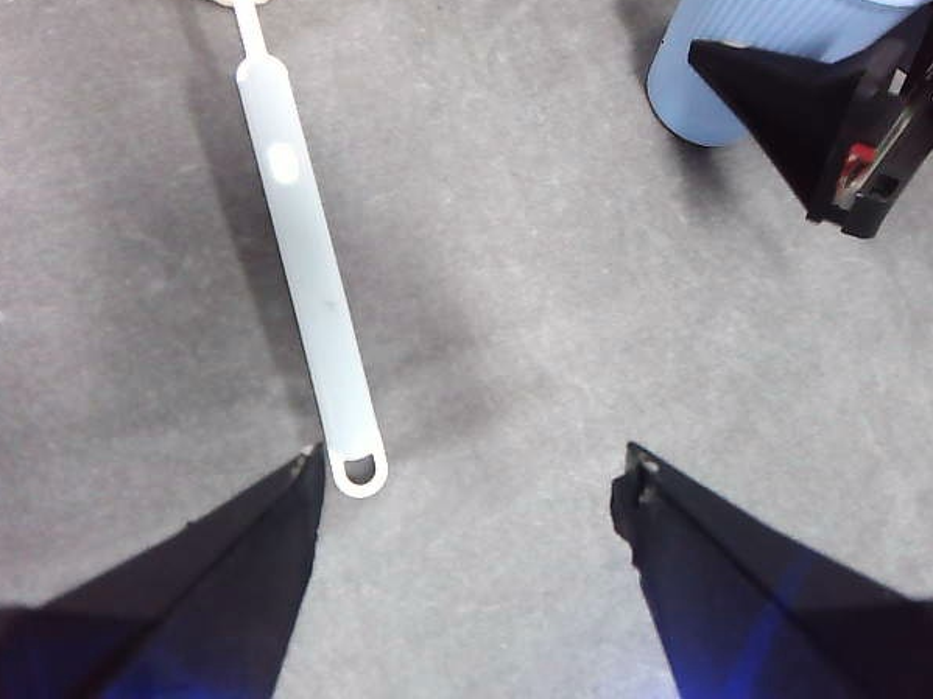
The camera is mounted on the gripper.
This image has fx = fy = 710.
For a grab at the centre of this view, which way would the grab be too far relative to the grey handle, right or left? right
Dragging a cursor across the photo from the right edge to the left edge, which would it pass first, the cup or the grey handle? the cup
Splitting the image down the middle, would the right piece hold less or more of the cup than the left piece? more
